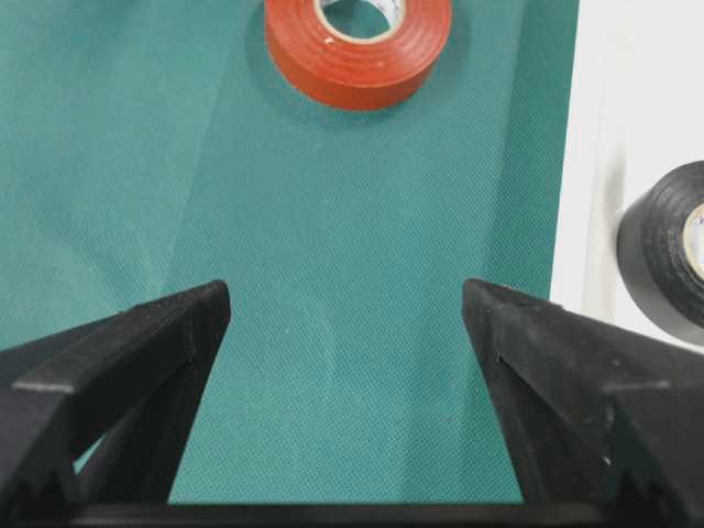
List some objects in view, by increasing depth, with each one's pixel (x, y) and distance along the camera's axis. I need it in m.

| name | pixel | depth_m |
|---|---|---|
| black tape roll | [661, 270] | 0.264 |
| red tape roll | [329, 66] | 0.272 |

